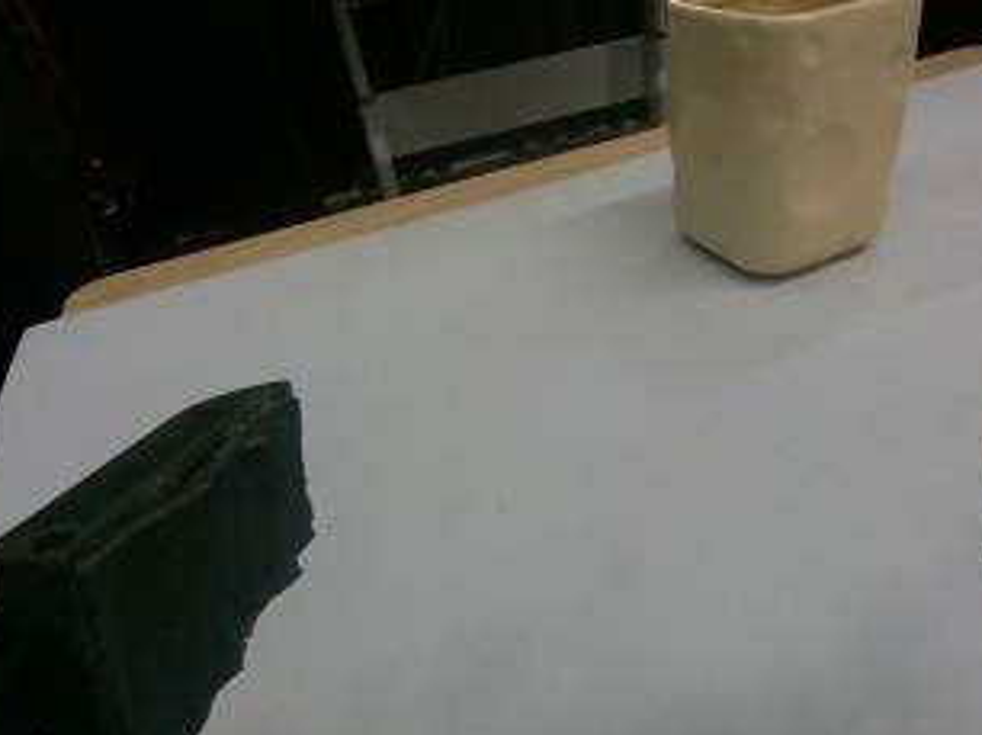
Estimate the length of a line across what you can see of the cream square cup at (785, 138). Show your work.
Actual size ≈ 9.7 cm
Opposite edges: (672, 138), (900, 138)
Size in the image = 900 − 672 = 228 px
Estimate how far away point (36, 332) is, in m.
0.36
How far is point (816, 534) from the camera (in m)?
0.20
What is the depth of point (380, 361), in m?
0.30
